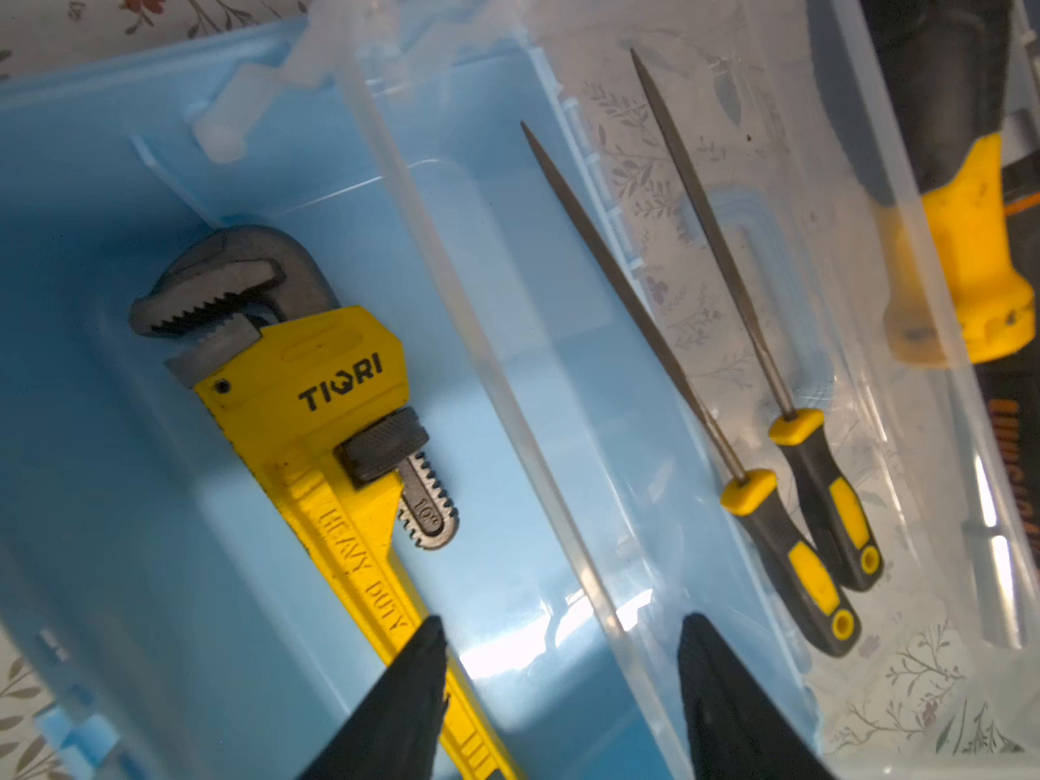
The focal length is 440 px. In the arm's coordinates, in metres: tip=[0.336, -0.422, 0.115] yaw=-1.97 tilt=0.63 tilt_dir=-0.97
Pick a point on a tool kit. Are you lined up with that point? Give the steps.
Tool kit: pixel (472, 396)
Going straight down, the gripper lands at: (474, 533)
Error right in the image ≈ -0.002 m
Error up in the image ≈ 0.053 m
Image right, in the arm's axes = (cos(yaw), sin(yaw)) = (cos(-1.97), sin(-1.97)) = (-0.389, -0.921)
Image up, in the arm's axes = (-sin(yaw), cos(yaw)) = (0.921, -0.389)
Move = error right · image right + error up · image up = -0.002 · (-0.389, -0.921) + 0.053 · (0.921, -0.389) = (0.050, -0.019) m
Target = tip + move = (0.336, -0.422) + (0.050, -0.019) = (0.386, -0.441) m
Distance to move = √(0.050² + (-0.019)²) = 0.053 m
Lined up (within 0.02 m)? 0.053 ≥ 0.02, so no
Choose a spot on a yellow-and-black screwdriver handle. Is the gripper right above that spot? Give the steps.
Yellow-and-black screwdriver handle: pixel (832, 510)
Going straight down, the gripper lands at: (474, 533)
Error right in the image ≈ 0.103 m
Error up in the image ≈ 0.015 m
Image right, in the arm's axes = (cos(yaw), sin(yaw)) = (cos(-1.97), sin(-1.97)) = (-0.389, -0.921)
Image up, in the arm's axes = (-sin(yaw), cos(yaw)) = (0.921, -0.389)
Move = error right · image right + error up · image up = 0.103 · (-0.389, -0.921) + 0.015 · (0.921, -0.389) = (-0.026, -0.101) m
Target = tip + move = (0.336, -0.422) + (-0.026, -0.101) = (0.310, -0.523) m
Distance to move = √((-0.026)² + (-0.101)²) = 0.104 m
Lined up (within 0.02 m)? 0.104 ≥ 0.02, so no
